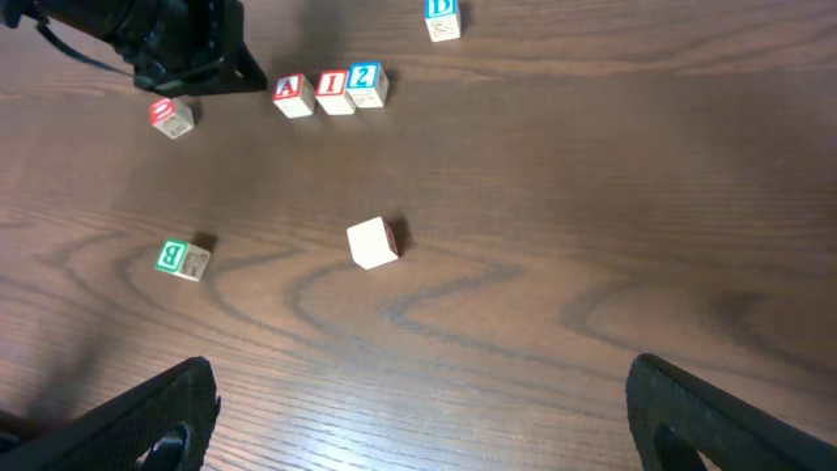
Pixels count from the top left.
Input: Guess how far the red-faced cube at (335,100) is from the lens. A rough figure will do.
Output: 0.41m
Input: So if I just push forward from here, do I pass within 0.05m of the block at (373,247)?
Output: nope
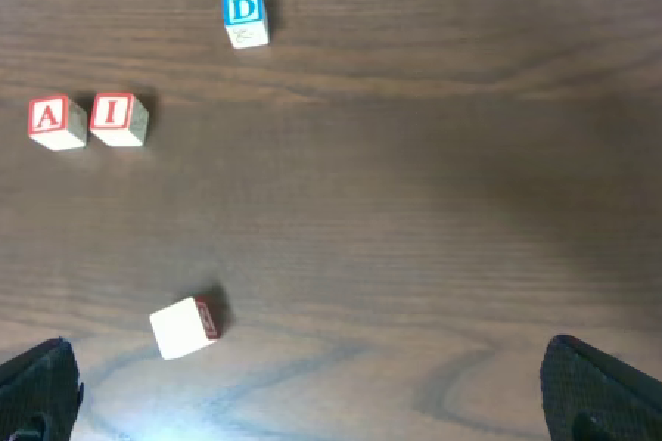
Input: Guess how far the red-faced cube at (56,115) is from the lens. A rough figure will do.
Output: 0.36m
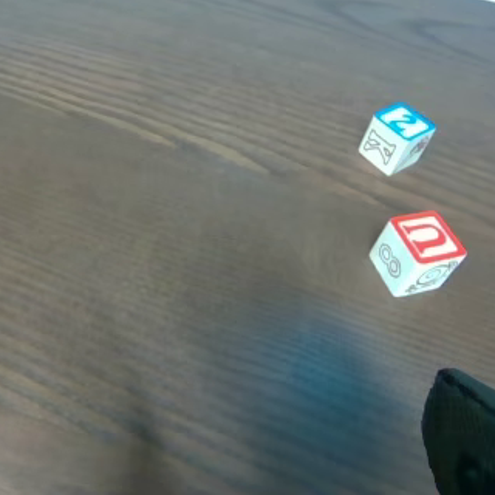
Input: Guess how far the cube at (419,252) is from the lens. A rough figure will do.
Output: 0.24m
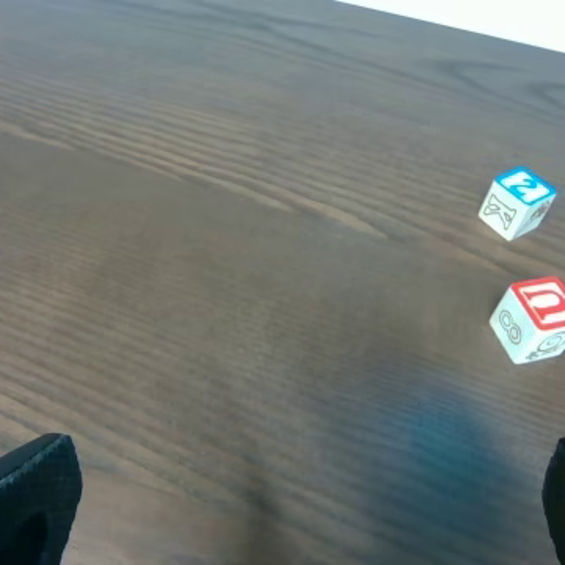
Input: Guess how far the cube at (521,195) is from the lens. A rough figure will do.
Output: 0.31m
